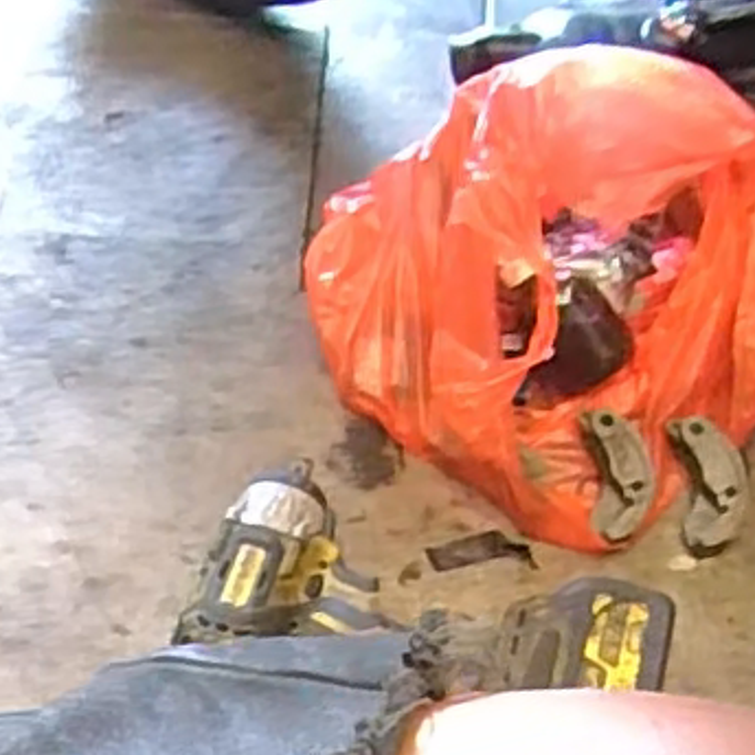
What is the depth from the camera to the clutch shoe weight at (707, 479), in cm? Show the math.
Edge pixels: (696, 416), (714, 557)
Actual size parallel to the image plane ≈ 8.9 cm
Apparent size = √((714 − 696)² + (557 − 416)²) = 142 px
Focal length ≈ 1240 px
Depth = focal length × actual size / apparent size = 1240 × 8.9 / 142 = 77.7 cm
